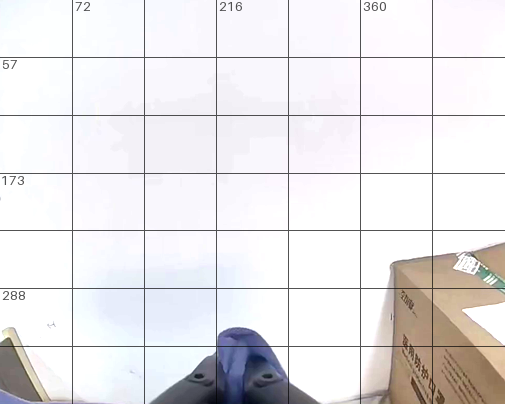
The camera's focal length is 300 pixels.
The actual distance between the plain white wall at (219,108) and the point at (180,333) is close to 708 mm.
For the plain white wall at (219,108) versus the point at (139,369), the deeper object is the point at (139,369).
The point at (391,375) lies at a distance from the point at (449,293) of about 457 mm.
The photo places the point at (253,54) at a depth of 767 mm.
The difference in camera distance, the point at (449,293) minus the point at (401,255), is -230 mm.
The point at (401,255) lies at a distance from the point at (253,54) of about 710 mm.
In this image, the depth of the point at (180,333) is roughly 882 mm.
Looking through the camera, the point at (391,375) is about 829 mm away.
